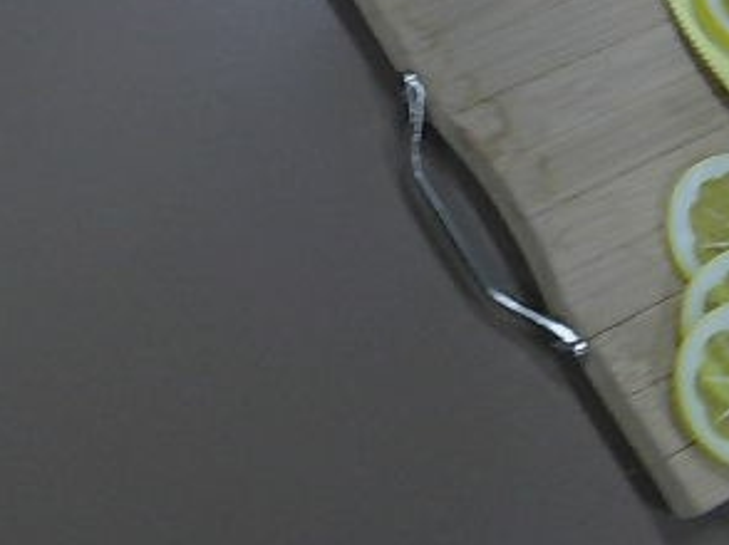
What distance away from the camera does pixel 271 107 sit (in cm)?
41.1

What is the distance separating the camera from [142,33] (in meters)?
0.41

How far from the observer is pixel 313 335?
0.39 meters

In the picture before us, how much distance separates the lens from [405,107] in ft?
1.37

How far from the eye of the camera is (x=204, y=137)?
15.89 inches

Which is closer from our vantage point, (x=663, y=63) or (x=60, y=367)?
(x=60, y=367)

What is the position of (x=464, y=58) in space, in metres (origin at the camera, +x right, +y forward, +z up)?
(0.036, 0.415, 0.077)

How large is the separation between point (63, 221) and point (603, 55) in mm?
203

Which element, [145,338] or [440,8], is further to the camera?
[440,8]

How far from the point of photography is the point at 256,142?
1.333 ft

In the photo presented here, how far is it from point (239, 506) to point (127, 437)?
4.2cm

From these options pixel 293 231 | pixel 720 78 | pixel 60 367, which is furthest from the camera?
pixel 720 78

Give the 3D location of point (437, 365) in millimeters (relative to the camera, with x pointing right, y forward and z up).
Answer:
(24, 391, -31)

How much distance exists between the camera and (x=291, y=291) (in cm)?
39.1

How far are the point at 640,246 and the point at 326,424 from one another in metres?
0.12

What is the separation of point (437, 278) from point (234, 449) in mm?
92

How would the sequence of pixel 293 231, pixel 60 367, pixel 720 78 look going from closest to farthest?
pixel 60 367 → pixel 293 231 → pixel 720 78

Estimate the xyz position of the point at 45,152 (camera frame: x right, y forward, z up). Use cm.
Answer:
(-11.0, 39.2, 4.2)

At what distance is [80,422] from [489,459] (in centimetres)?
13.4

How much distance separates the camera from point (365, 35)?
1.401 ft

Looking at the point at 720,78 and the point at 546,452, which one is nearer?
the point at 546,452

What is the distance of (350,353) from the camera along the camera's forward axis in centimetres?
38.7

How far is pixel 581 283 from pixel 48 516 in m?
0.19
